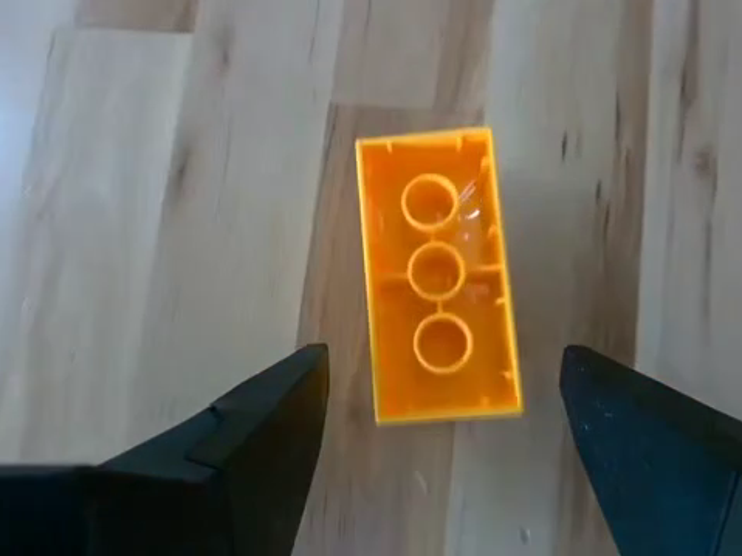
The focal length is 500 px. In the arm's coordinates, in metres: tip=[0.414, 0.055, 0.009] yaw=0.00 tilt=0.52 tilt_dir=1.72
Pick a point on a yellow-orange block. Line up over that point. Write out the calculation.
Yellow-orange block: pixel (437, 295)
Spot straight below the gripper: (455, 370)
Error right in the image ≈ -0.004 m
Error up in the image ≈ 0.016 m
Image right, in the arm's axes = (cos(yaw), sin(yaw)) = (cos(0.00), sin(0.00)) = (1.000, 0.000)
Image up, in the arm's axes = (-sin(yaw), cos(yaw)) = (0.000, 1.000)
Move = error right * image right + error up * image up = -0.004 * (1.000, 0.000) + 0.016 * (0.000, 1.000) = (-0.004, 0.016) m
Goal = tip + move = (0.414, 0.055) + (-0.004, 0.016) = (0.410, 0.071) m
Length of the move = sqrt((-0.004)^2 + 0.016^2) = 0.016 m
Lined up before the move (within 0.02 m)? 0.016 < 0.02, so yes
